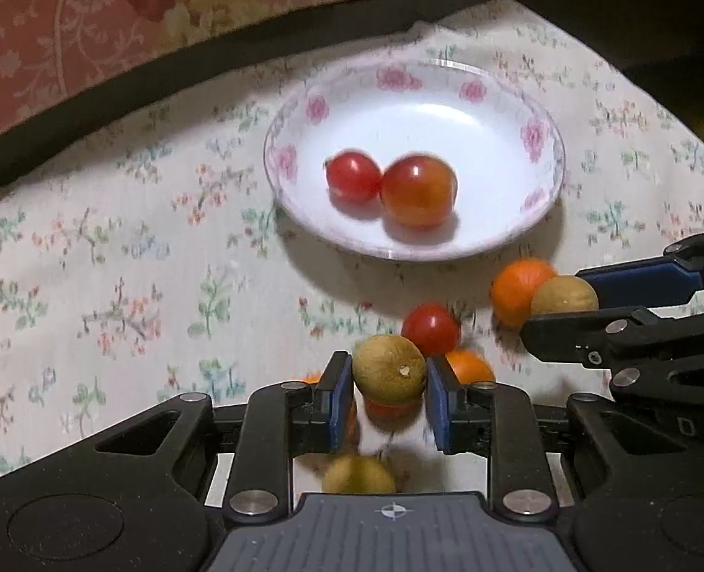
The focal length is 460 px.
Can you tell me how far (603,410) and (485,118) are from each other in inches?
10.16

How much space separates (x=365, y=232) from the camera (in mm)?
255

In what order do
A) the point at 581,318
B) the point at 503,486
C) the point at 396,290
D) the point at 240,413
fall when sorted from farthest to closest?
1. the point at 396,290
2. the point at 581,318
3. the point at 240,413
4. the point at 503,486

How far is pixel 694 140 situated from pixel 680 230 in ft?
0.386

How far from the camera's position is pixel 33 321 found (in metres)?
0.243

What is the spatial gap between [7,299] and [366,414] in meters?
0.250

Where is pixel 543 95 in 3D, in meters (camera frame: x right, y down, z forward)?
(0.151, -0.153, 0.327)

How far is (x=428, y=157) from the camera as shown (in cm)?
23.7

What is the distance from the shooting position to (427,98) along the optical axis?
314 millimetres

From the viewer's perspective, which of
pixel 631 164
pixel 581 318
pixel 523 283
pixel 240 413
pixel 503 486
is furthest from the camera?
pixel 631 164

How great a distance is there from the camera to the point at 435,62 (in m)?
0.308

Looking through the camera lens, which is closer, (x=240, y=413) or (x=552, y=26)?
(x=240, y=413)

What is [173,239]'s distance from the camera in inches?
10.80

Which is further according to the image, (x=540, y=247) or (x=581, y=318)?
(x=540, y=247)

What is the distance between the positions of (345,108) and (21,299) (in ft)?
0.856

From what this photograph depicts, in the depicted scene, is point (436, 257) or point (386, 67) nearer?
point (436, 257)

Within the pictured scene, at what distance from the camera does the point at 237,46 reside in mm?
341

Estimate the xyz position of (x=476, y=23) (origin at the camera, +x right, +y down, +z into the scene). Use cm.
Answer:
(11.6, -25.2, 38.4)

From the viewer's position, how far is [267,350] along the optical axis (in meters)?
0.230

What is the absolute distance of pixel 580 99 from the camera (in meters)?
0.323

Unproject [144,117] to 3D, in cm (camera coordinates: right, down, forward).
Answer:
(-17.5, -13.6, 34.0)

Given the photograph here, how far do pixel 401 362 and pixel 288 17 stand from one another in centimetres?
32.1

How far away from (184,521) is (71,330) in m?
0.231
